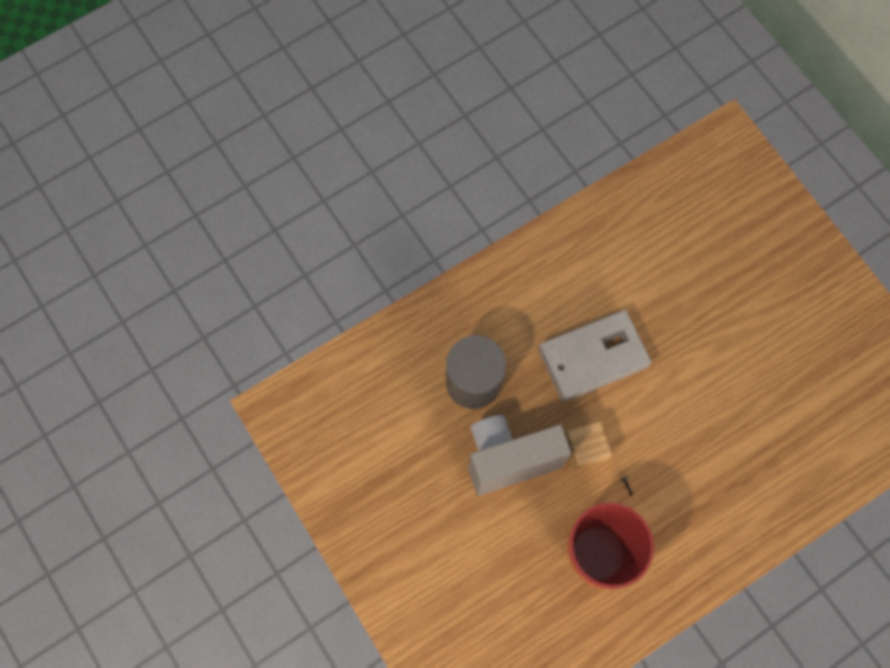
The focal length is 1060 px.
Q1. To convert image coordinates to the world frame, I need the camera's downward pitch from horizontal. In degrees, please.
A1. 73

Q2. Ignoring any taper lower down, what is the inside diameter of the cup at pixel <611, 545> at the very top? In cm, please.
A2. 6.8

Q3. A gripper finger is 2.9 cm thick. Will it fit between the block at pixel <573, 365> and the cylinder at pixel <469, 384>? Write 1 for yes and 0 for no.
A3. 1

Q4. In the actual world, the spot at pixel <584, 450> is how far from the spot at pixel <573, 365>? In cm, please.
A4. 8.8

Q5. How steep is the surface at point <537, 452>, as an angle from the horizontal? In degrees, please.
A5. 0

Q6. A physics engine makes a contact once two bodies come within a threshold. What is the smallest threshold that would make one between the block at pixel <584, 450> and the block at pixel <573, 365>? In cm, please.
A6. 3.3

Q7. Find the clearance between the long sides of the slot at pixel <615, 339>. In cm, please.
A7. 1.3

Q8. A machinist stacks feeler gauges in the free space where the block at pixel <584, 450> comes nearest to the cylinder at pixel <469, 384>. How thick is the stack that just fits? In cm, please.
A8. 7.6

